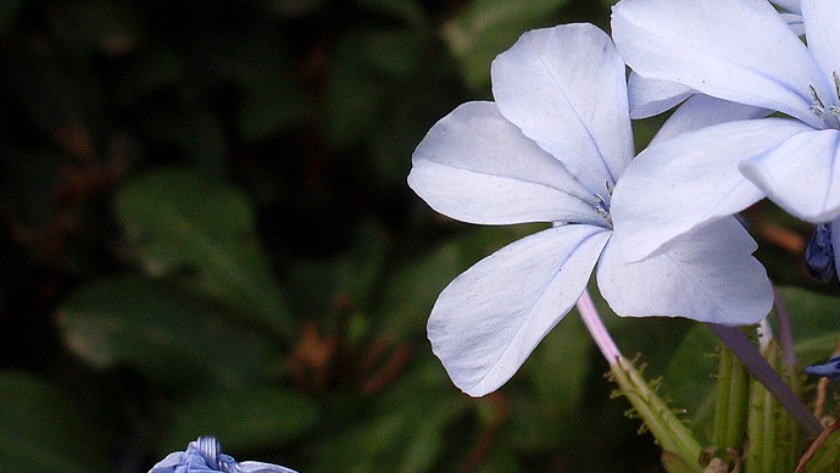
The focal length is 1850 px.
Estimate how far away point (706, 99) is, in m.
0.120
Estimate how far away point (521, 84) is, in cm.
12.9
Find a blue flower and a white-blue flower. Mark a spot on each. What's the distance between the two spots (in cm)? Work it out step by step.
Blue flower: pixel (568, 190), depth ≈ 12.7 cm
White-blue flower: pixel (819, 77), depth ≈ 11.8 cm
Gap in the image plane ≈ 1.8 cm
Depth gap = 12.7 - 11.8 = 0.9 cm
Straight-line distance = √(gap in the image plane² + depth gap²) = √(1.8² + 0.9²) = 2.0 cm
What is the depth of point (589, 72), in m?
0.128
